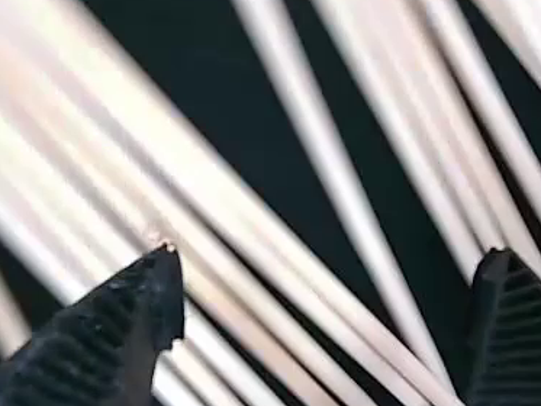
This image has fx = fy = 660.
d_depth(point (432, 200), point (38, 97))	0.9 in
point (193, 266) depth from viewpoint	6.2 in
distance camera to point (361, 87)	6.3 in
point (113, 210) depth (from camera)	6.0 in
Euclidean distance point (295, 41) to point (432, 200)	2.1 in
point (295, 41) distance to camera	6.0 in
